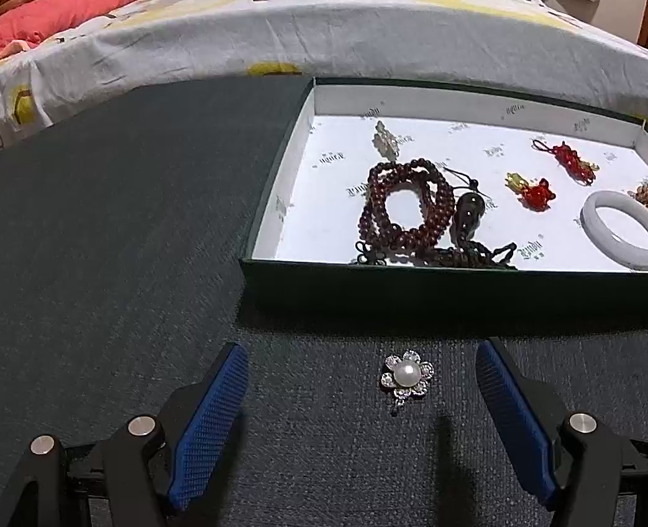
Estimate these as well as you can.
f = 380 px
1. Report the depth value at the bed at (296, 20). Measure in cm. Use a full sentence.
The bed at (296, 20) lies at roughly 44.4 cm from the camera.
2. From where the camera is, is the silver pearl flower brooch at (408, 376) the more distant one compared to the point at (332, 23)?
no
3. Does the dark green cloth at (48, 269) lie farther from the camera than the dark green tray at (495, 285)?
yes
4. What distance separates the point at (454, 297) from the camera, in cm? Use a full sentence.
From the lens, the point at (454, 297) is about 14.8 cm away.
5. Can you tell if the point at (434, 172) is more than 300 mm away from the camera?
no
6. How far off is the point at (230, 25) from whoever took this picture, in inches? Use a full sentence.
The point at (230, 25) sits 18.1 in from the camera.
